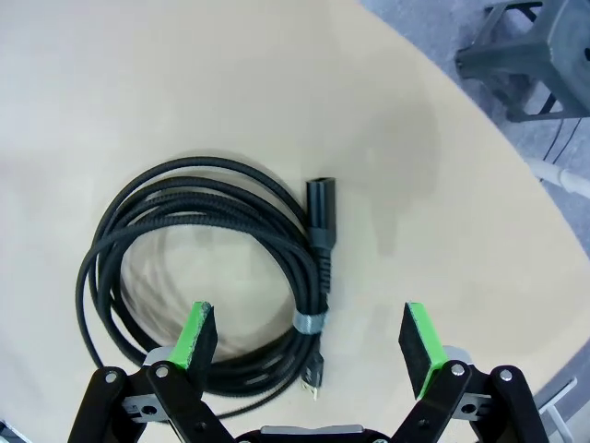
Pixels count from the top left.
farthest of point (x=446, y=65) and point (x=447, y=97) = point (x=446, y=65)
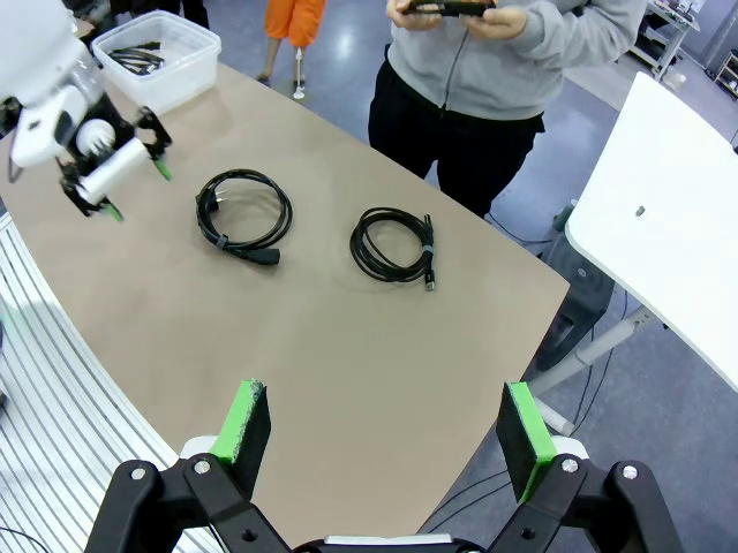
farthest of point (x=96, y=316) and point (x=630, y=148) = point (x=630, y=148)
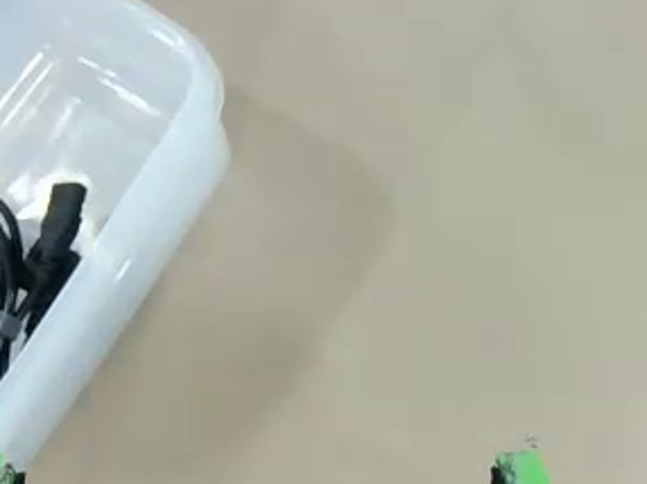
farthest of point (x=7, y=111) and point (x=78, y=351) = point (x=7, y=111)
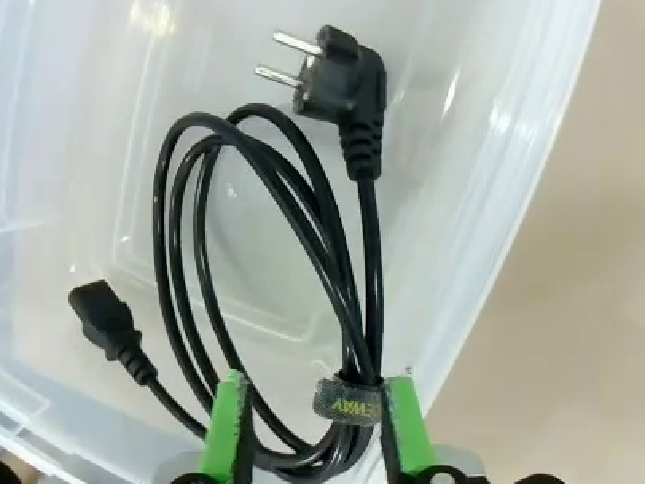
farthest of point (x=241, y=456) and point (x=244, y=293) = point (x=244, y=293)
